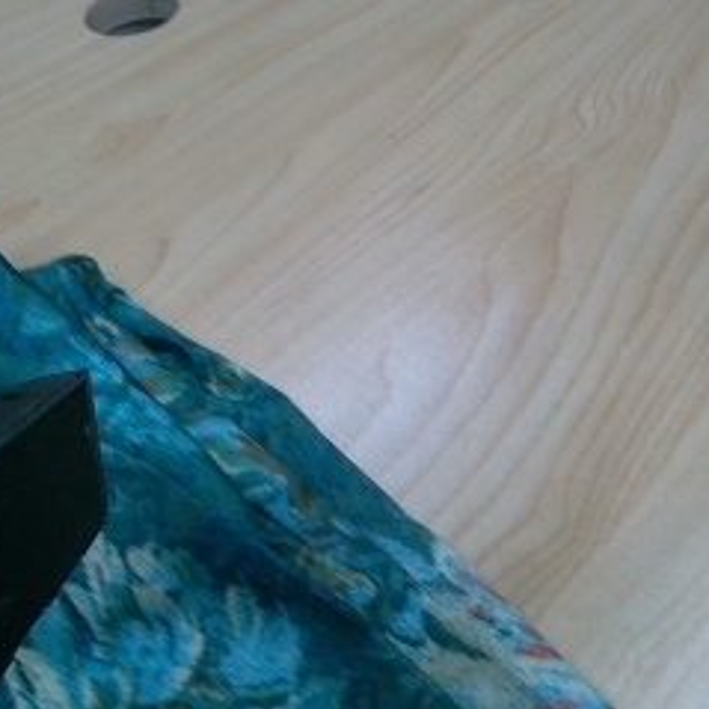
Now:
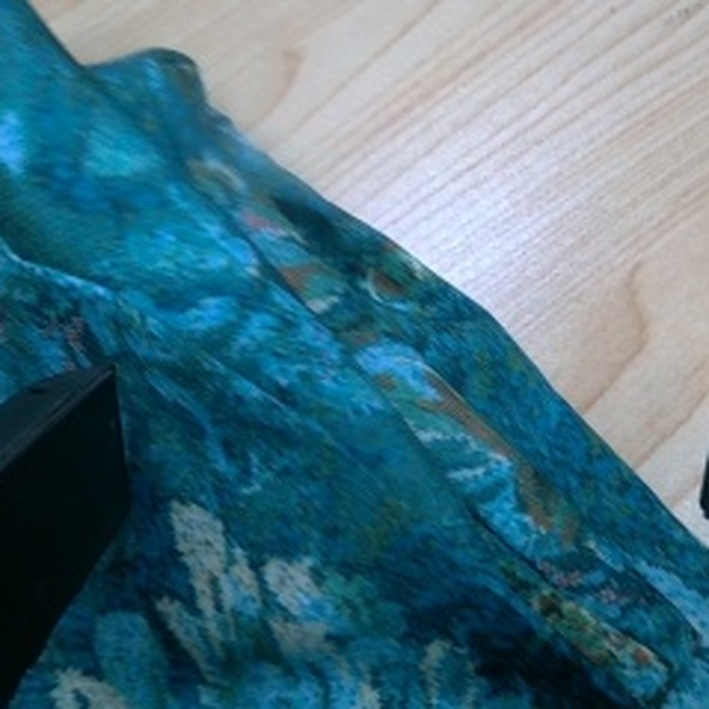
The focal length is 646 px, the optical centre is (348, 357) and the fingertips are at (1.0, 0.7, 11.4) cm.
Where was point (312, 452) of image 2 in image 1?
[146, 479]
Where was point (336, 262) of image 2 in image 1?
[189, 374]
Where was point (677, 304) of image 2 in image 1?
[410, 369]
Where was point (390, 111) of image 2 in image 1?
[228, 271]
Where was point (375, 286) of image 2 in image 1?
[216, 386]
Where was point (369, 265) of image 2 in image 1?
[211, 373]
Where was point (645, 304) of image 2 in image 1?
[389, 372]
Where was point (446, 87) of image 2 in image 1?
[264, 252]
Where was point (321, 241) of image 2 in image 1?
[181, 362]
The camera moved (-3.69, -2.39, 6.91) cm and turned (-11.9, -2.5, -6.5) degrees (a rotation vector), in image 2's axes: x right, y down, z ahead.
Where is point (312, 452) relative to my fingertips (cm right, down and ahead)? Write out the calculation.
Match in image 1: (146, 479)
Lens distortion: small
Corrected for the turn = (146, 479) rotated by (11.9, 2.5, 6.5) degrees = (174, 322)
Parallax in x = 174 - 312 = -138 px
Pixels from centre = 174 - 348 = -174 px
Depth = (focal length * move right - pixels from centre * move ahead) / parallax = (646 * (-3.69) - (-174) * 6.91) / (-138) = (-2383.74 - (-1202.34)) / (-138) = -1181.4 / (-138) = 8.6 cm
Right of the camera = (x - centre x) * depth / focal length = (312 - 348) * 8.6 / 646 = -0.5 cm
Down from the camera = (y - centre y) * depth / focal length = (452 - 357) * 8.6 / 646 = 1.3 cm
Offset = (right, down, depth) - fingertips = (-0.5, 1.3, 8.6) - (1.0, 0.7, 11.4) = (-1.5, 0.6, -2.8) cm
Between the fingers? maybe
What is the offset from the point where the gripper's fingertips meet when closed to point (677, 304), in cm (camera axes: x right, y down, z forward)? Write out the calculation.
Match in image 1: (410, 369)
Lens distortion: small
Corrected for the turn = (410, 369) rotated by (11.9, 2.5, 6.5) degrees = (446, 242)
Parallax in x = 446 - 677 = -231 px
Pixels from centre = 446 - 348 = 98 px
Depth = (focal length * move right - pixels from centre * move ahead) / parallax = (646 * (-3.69) - 98 * 6.91) / (-231) = (-2383.74 - 677.18) / (-231) = -3060.92 / (-231) = 13.3 cm
Right of the camera = (x - centre x) * depth / focal length = (677 - 348) * 13.3 / 646 = 6.8 cm
Down from the camera = (y - centre y) * depth / focal length = (304 - 357) * 13.3 / 646 = -1.1 cm
Offset = (right, down, depth) - fingertips = (6.8, -1.1, 13.3) - (1.0, 0.7, 11.4) = (5.8, -1.8, 1.9) cm
Between the fingers? no
